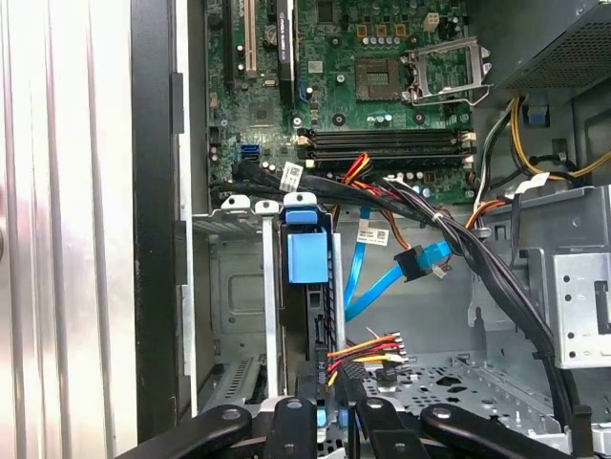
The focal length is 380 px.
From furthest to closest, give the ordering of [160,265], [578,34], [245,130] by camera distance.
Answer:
1. [245,130]
2. [578,34]
3. [160,265]

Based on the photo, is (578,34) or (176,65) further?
(578,34)

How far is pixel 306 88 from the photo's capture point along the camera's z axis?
350 millimetres

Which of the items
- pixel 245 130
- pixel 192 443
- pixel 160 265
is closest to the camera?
pixel 192 443

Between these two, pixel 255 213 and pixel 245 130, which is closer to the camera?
pixel 255 213

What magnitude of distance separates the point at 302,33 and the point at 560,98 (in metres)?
0.253

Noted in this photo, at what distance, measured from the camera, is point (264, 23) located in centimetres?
35.2

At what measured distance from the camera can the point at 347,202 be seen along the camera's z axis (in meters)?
0.282

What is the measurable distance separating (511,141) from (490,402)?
8.75 inches

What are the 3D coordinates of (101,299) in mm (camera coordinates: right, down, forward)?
(-189, 62, 354)

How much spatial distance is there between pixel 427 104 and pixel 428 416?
0.304 m

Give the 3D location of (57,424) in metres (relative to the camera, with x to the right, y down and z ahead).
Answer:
(-0.227, 0.176, 0.346)

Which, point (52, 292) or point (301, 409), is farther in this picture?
point (52, 292)

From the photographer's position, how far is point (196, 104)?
0.311 metres

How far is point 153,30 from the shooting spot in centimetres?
18.9

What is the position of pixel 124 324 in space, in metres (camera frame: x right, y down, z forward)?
(-0.167, 0.085, 0.353)

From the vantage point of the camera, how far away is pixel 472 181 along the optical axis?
0.340 metres

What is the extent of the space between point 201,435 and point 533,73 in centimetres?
34.1

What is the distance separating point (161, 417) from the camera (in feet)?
0.584

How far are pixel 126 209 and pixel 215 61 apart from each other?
16.2cm

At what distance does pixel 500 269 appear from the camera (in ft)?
0.848

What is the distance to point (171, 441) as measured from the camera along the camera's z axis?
0.092 m

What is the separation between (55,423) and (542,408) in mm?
400
